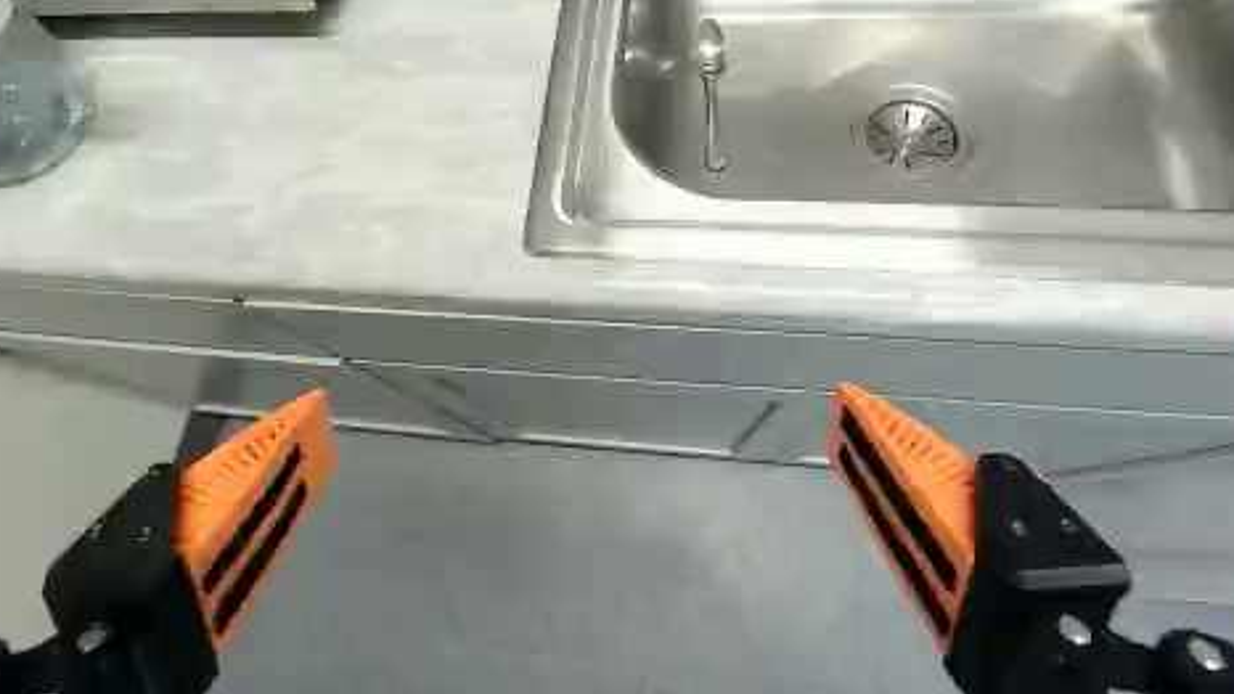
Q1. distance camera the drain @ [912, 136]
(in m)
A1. roughly 0.610 meters

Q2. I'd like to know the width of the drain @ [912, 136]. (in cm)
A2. roughly 8.9 centimeters

